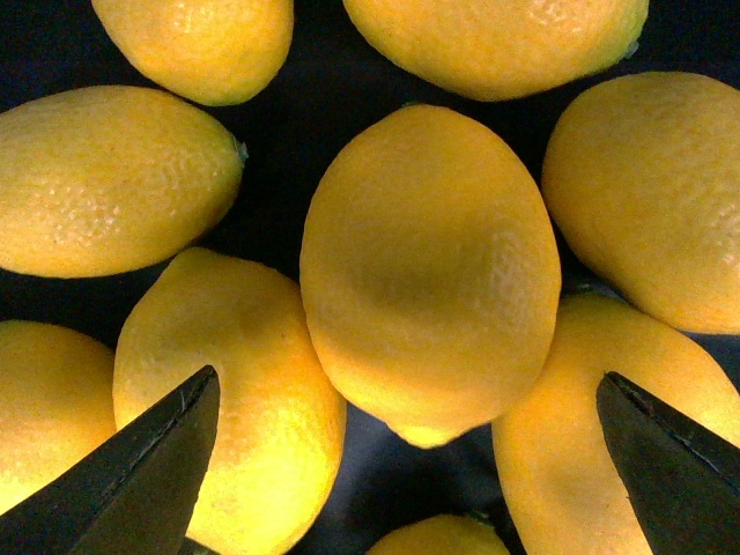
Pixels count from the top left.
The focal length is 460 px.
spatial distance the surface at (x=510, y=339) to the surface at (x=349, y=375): 36 mm
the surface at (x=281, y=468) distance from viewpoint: 110 mm
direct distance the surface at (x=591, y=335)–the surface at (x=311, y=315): 68 mm
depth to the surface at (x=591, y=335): 111 mm
